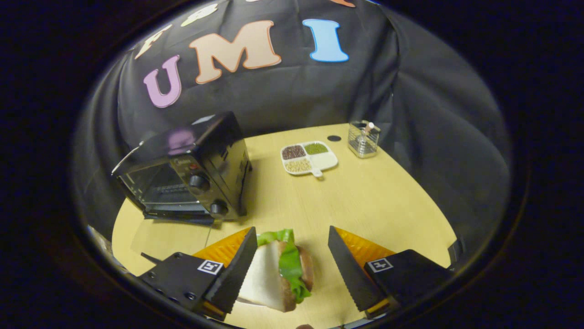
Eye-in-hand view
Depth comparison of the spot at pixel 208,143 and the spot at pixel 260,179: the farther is the spot at pixel 260,179.
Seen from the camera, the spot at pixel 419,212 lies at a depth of 257 millimetres.
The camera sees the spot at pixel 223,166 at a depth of 253 millimetres.
